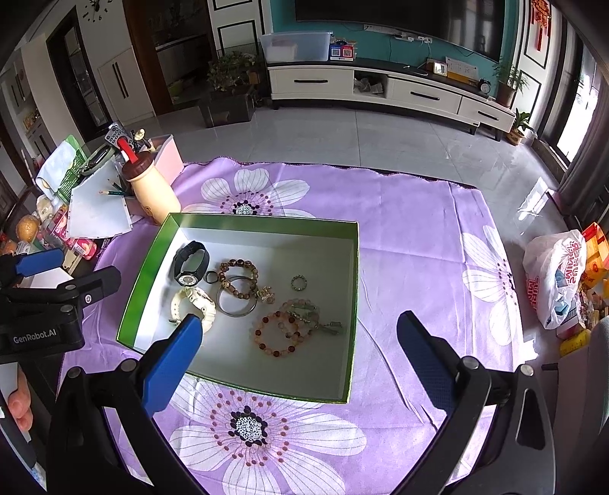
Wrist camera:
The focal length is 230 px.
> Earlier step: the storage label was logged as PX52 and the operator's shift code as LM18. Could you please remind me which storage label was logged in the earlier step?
PX52
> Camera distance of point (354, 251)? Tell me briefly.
About 11.1 inches from the camera.
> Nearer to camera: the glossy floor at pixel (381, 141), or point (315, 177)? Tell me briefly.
Point (315, 177), it seems.
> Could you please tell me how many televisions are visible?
One television
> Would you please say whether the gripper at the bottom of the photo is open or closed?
The gripper is open, with its two jaws spread wide apart.
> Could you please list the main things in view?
There is an open box holding a watch, bracelets and other jewellery on a purple flowered tablecloth, with a pen holder, plastic bags, potted plants, a TV cabinet and a television around it.
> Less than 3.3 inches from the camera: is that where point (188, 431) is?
No
